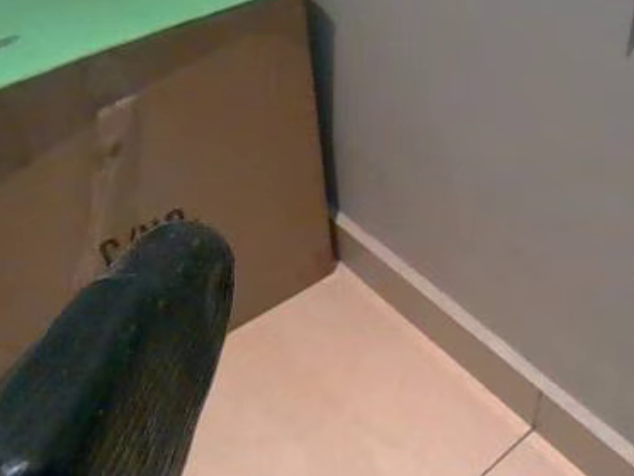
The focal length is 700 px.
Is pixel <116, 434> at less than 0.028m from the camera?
No.
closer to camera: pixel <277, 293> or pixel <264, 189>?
Pixel <264, 189>.
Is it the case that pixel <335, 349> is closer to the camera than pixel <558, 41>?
No.
